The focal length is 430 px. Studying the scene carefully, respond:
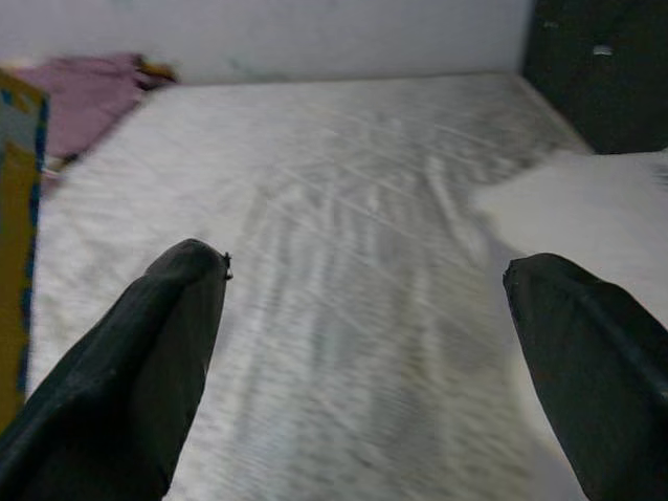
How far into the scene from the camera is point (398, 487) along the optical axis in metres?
0.39

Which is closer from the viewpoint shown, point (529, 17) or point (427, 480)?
point (427, 480)

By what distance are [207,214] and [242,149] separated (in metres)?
0.26

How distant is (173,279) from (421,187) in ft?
2.46

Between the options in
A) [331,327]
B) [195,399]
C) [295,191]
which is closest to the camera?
[195,399]

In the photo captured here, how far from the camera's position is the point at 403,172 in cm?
83.6

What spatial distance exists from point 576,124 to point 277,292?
741 mm

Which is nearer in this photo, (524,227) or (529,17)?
(524,227)

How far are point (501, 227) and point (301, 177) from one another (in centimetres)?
43.9

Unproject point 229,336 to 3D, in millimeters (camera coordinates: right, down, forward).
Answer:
(-130, 108, 534)

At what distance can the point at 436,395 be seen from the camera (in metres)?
0.46

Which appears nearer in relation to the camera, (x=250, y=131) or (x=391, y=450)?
(x=391, y=450)

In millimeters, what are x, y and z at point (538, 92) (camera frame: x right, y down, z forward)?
(522, -401, 1074)

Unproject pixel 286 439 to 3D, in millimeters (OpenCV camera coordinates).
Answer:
(-47, 189, 428)

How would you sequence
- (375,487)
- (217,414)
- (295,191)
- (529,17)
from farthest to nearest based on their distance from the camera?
(529,17) → (295,191) → (217,414) → (375,487)

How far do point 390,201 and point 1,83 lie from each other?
0.60 m

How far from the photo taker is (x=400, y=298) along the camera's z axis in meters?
0.58

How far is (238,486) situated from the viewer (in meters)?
0.40

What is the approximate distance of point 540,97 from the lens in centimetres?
105.4

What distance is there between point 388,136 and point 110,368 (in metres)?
0.95

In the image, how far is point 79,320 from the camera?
57.7cm

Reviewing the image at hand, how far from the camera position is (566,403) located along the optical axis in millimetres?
79

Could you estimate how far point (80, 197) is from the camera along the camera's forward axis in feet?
2.75
